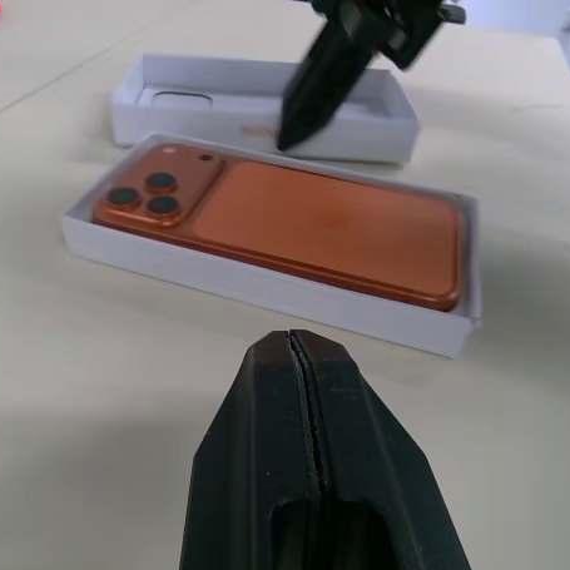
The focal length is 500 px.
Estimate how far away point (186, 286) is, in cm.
22.0
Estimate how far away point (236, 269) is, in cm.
20.2
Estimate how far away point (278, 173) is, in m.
0.25
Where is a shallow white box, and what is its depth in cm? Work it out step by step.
Position in the image: (256, 290)
Edges: (95, 186), (479, 282)
Apparent span = sqrt((479 - 95)^2 + (282 - 186)^2) = 396 px
True span ≈ 17.5 cm
Distance from the camera = focal length * true span / apparent span = 500 * 17.5 / 396 = 22.1 cm
